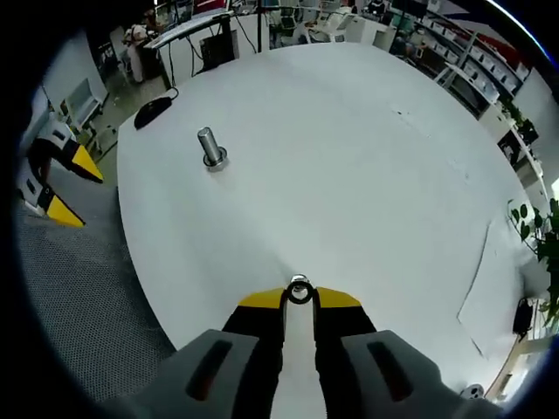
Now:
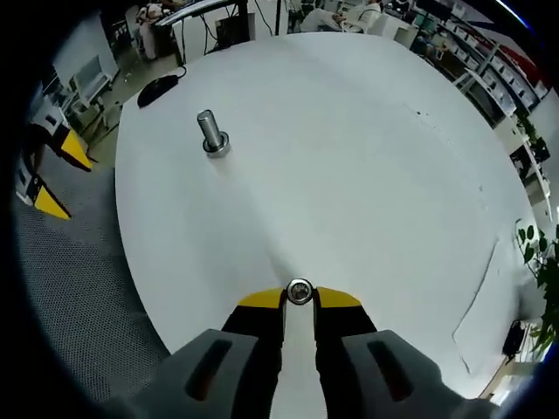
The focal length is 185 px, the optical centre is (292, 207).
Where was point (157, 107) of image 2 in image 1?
[154, 128]
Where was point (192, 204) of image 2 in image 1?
[195, 215]
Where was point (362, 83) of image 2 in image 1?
[345, 92]
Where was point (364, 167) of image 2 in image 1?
[351, 170]
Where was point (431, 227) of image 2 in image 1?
[420, 219]
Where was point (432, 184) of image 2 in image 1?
[418, 179]
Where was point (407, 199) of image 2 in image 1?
[394, 195]
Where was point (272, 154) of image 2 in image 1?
[266, 165]
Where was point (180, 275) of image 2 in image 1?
[187, 281]
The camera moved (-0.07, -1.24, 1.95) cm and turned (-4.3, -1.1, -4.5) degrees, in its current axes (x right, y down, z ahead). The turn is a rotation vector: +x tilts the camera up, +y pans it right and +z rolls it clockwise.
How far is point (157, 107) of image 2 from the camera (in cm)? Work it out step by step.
In image 1: (154, 128)
Lens distortion: too large to triangulate
Estimated depth ≈ 26.8 cm
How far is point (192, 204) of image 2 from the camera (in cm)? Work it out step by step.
In image 1: (195, 215)
Lens distortion: too large to triangulate
Estimated depth ≈ 20.3 cm
